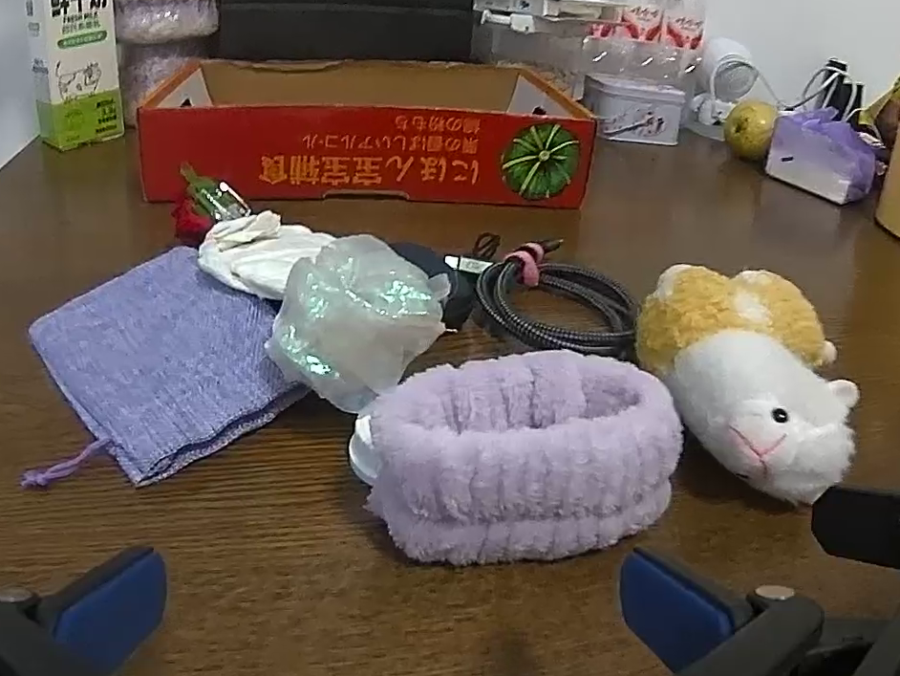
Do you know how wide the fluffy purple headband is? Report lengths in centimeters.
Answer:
Roughly 6.4 cm
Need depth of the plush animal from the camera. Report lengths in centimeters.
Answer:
Roughly 25.4 cm
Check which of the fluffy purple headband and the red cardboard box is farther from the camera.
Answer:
The red cardboard box
